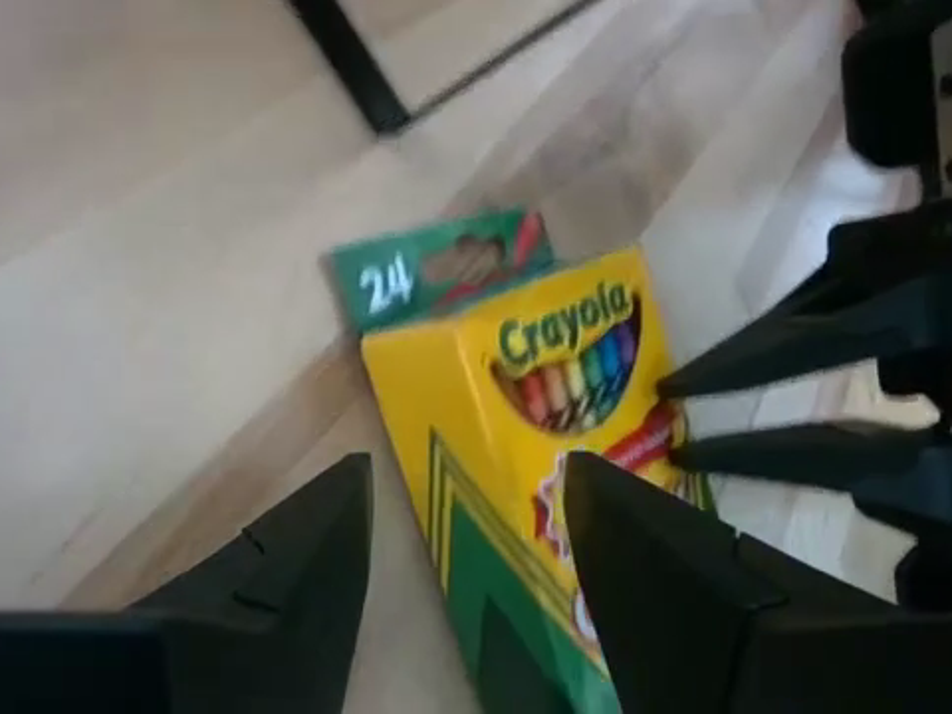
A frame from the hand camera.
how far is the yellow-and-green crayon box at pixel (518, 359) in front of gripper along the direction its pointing 0.023 meters.
